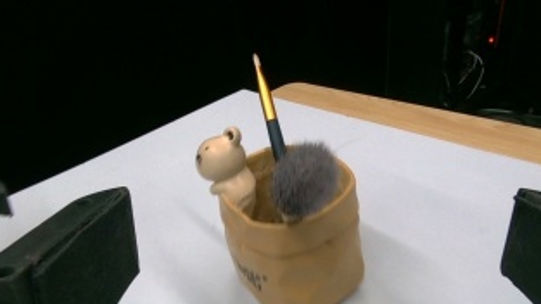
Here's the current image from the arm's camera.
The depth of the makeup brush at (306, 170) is 11.9 cm.
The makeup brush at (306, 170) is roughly 2.3 cm across.
